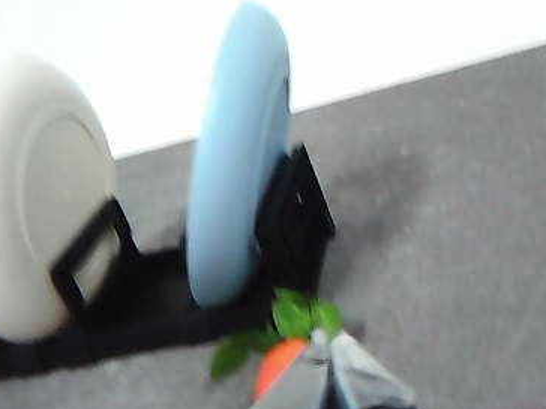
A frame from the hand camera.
1. Quick one: lateral offset from the jaws to the plate at (240, 144) (centimeters)?
Left by 5 centimetres
2. Measured only along the gripper's pointing direction, how far away from the fingertips is the plate at (240, 144) (centimeters)?
24 centimetres
